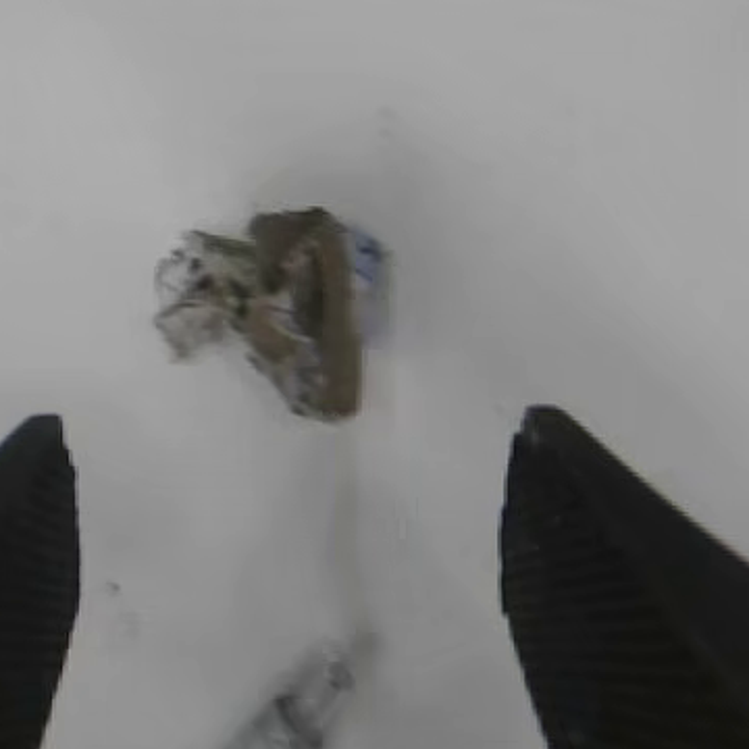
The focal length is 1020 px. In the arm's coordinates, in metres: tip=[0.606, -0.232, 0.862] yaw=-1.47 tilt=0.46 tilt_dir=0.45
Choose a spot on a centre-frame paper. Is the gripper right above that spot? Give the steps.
Centre-frame paper: at (286, 304)
Spot straight below the gripper: (328, 377)
Error right in the image ≈ -0.007 m
Error up in the image ≈ 0.013 m
Image right, in the arm's axes = (cos(yaw), sin(yaw)) = (cos(-1.47), sin(-1.47)) = (0.101, -0.995)
Image up, in the arm's axes = (-sin(yaw), cos(yaw)) = (0.995, 0.101)
Move = error right × image right + error up × image up = -0.007 × (0.101, -0.995) + 0.013 × (0.995, 0.101) = (0.012, 0.008) m
Target = tip + move = (0.606, -0.232) + (0.012, 0.008) = (0.618, -0.224) m
Distance to move = √(0.012² + 0.008²) = 0.014 m
Lined up (within 0.02 m)? 0.014 < 0.02, so yes
